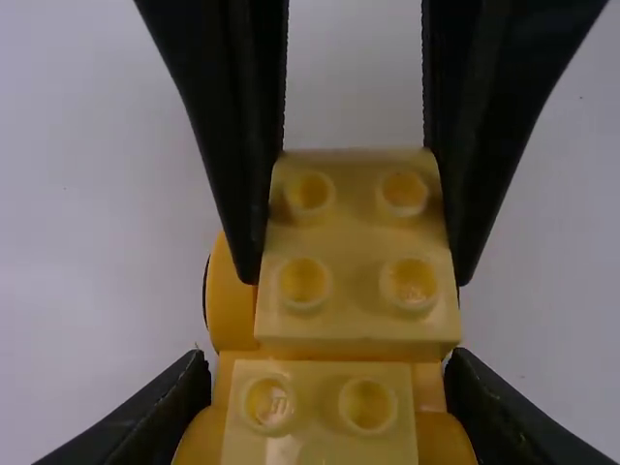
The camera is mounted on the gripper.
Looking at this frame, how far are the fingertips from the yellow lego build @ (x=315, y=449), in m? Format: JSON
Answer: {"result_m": 0.037}
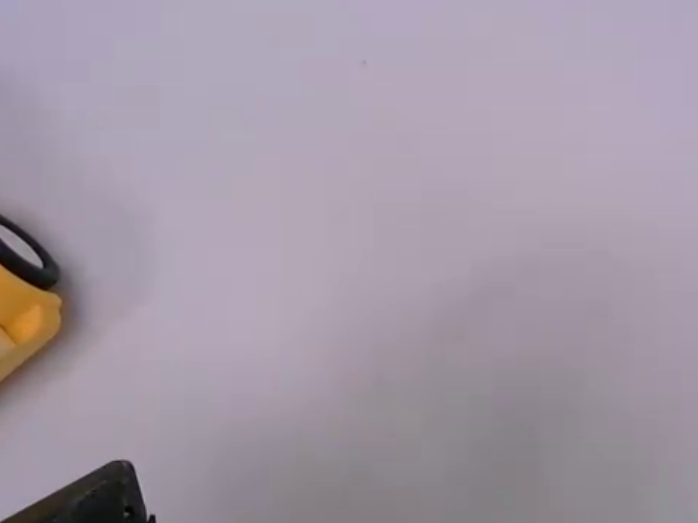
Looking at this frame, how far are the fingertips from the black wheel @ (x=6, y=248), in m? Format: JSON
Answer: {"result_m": 0.119}
